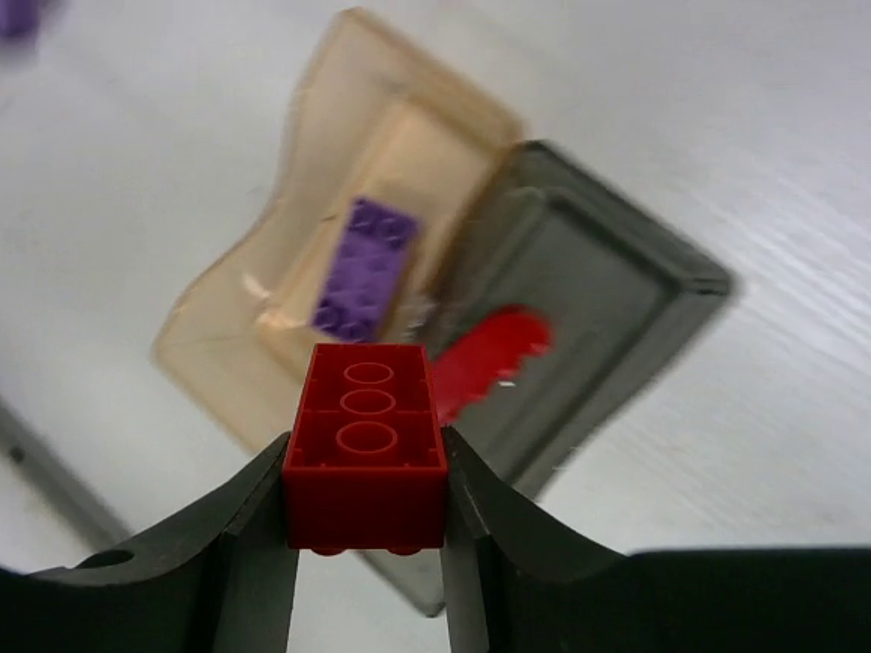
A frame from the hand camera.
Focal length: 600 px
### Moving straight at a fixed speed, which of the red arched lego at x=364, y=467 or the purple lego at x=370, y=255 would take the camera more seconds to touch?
the purple lego

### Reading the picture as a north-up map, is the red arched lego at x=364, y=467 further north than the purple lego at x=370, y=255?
no

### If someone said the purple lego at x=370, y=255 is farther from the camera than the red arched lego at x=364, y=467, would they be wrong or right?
right

